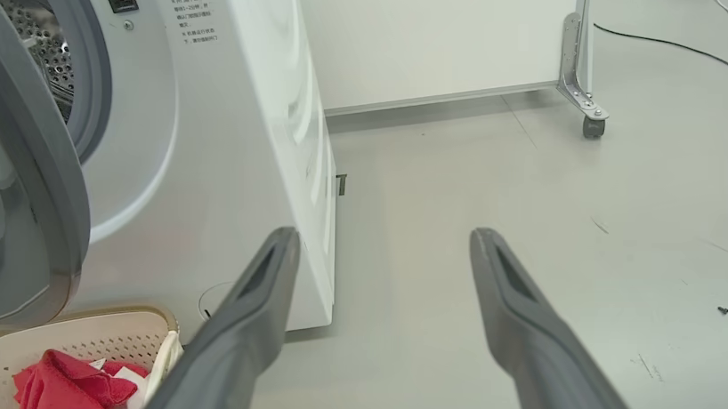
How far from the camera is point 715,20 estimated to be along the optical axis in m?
1.449

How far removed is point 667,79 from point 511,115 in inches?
17.50

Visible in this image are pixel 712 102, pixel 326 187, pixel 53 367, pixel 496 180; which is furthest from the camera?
pixel 712 102

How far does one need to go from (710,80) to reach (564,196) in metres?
0.667

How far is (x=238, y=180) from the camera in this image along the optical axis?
0.452 meters

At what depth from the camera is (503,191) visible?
852mm

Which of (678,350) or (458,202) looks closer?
(678,350)

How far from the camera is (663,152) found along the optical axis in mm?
886

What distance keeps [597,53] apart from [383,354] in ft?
4.027

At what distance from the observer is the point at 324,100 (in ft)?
3.453

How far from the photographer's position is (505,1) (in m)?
0.931

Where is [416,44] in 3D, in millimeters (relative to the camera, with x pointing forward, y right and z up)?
(978, 113, 352)

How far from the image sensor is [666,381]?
1.630ft

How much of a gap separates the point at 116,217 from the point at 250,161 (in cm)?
17.6

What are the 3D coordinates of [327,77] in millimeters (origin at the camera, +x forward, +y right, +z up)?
(1020, -87, 291)

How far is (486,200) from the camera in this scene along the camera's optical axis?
0.839 metres

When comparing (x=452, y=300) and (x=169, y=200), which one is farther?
(x=452, y=300)

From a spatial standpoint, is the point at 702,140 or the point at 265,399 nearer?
the point at 265,399

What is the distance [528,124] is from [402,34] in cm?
36.6

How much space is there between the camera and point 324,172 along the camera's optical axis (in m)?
0.761

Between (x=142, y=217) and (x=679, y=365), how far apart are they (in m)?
0.650

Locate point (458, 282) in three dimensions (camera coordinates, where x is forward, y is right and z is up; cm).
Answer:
(67.2, 14.5, -11.9)

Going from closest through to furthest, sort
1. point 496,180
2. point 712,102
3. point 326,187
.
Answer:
point 326,187
point 496,180
point 712,102
